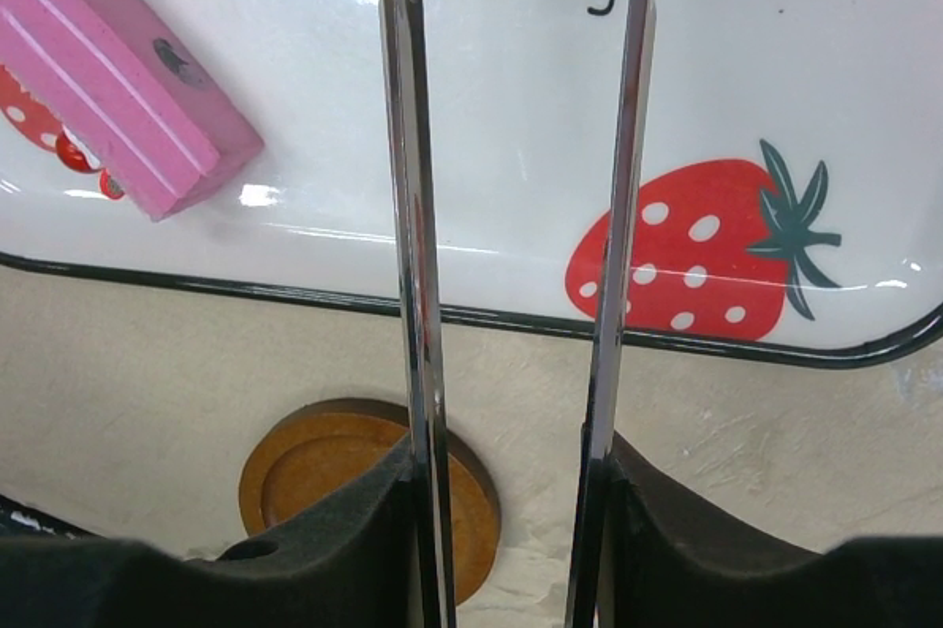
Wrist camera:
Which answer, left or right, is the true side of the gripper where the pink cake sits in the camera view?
left
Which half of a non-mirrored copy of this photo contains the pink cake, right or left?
left
